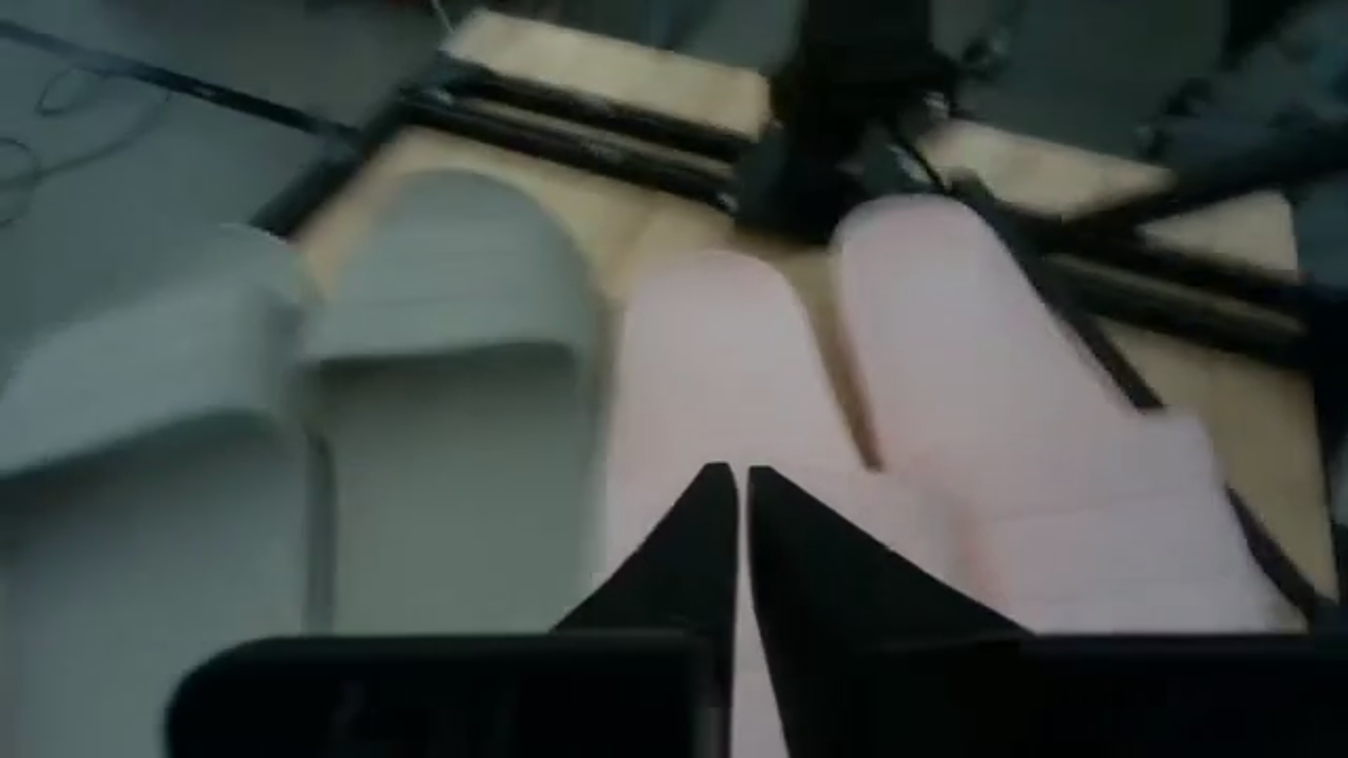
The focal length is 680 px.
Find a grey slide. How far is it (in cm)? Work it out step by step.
Position in the image: (451, 346)
Edges: (321, 403), (595, 403)
Apparent span = 595 - 321 = 274 px
Actual span ≈ 9.0 cm
Depth = focal length · actual span / apparent span = 680 · 9.0 / 274 = 22.3 cm
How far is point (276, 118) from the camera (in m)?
2.107
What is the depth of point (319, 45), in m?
2.341
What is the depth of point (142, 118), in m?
2.098
